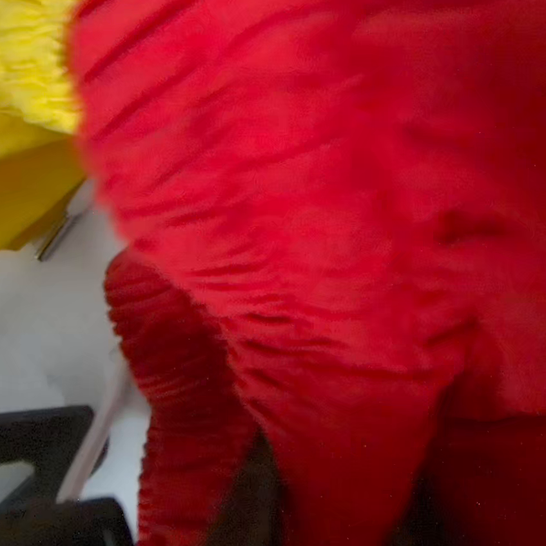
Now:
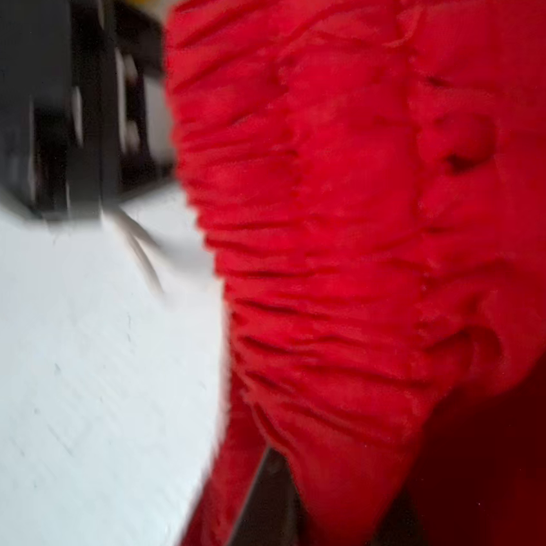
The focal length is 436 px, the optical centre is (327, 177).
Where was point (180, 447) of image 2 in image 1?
out of view
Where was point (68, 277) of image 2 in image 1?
out of view
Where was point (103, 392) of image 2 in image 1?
out of view
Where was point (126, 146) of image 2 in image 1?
moved
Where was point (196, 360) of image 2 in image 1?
out of view
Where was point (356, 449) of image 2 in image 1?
moved
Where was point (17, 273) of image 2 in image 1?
out of view
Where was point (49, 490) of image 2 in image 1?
out of view
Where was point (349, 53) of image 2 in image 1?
moved
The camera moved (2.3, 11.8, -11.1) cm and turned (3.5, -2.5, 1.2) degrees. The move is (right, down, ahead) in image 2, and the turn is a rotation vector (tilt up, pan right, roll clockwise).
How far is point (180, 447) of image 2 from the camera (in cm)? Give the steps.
In image 1: out of view, so can't triangulate
Estimated depth ≈ 16.9 cm
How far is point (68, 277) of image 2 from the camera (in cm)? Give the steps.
In image 1: out of view, so can't triangulate
Estimated depth ≈ 20.9 cm
